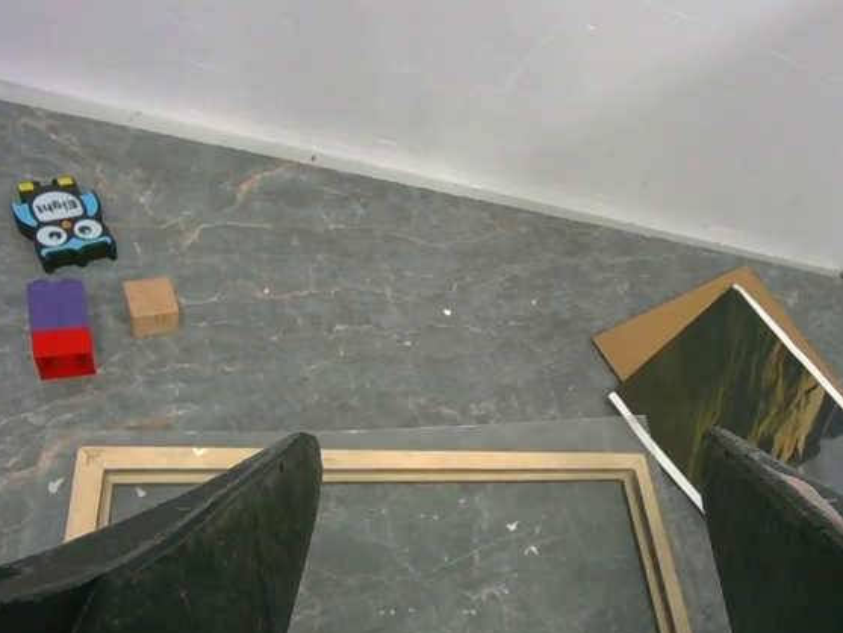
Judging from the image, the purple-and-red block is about 6.5 cm long.
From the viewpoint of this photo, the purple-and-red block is 43.0 cm away.
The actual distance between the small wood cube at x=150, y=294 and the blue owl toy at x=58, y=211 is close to 9.7 cm.
